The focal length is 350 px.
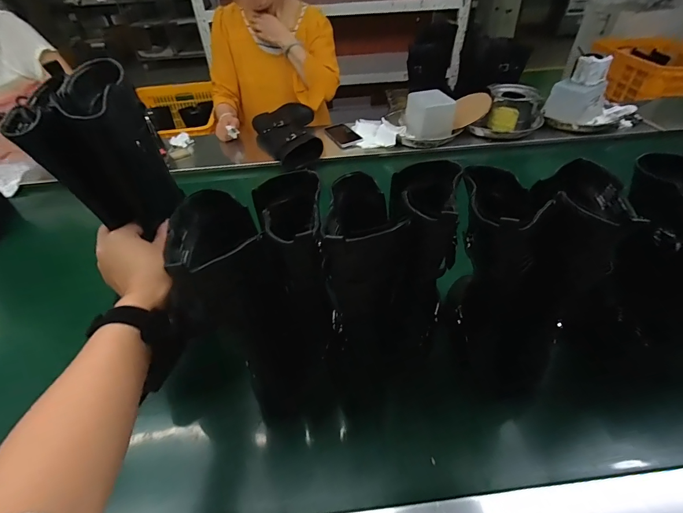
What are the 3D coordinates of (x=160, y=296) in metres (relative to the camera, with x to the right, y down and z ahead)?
(-0.189, 0.042, 0.360)

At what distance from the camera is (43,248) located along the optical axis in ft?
3.42

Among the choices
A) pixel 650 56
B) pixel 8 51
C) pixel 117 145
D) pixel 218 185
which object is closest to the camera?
pixel 117 145

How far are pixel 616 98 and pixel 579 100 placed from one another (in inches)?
42.83

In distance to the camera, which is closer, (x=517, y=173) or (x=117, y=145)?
(x=117, y=145)

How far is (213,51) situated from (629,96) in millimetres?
1880

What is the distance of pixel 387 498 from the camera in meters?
0.66

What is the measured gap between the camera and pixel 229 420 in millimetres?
616

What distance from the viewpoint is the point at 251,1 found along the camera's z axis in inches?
41.72

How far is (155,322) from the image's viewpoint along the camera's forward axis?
381mm

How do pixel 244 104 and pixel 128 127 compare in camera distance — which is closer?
pixel 128 127

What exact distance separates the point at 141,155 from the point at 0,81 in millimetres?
1130

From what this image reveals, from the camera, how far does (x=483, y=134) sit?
41.39 inches

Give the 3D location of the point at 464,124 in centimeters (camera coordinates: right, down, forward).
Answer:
(35.6, -38.5, 100.2)

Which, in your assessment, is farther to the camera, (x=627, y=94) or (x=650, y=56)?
(x=650, y=56)

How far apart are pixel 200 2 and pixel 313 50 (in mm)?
1084

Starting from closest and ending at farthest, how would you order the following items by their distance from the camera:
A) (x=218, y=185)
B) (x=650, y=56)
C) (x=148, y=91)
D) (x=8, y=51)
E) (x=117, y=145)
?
1. (x=117, y=145)
2. (x=218, y=185)
3. (x=8, y=51)
4. (x=148, y=91)
5. (x=650, y=56)

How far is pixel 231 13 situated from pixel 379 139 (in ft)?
2.16

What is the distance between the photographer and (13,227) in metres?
0.93

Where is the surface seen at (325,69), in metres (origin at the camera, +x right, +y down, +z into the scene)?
(-0.053, -0.637, 1.173)

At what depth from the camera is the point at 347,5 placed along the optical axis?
1.88 meters

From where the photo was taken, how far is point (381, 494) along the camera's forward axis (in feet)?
2.15

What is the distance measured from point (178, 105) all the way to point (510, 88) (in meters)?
1.46
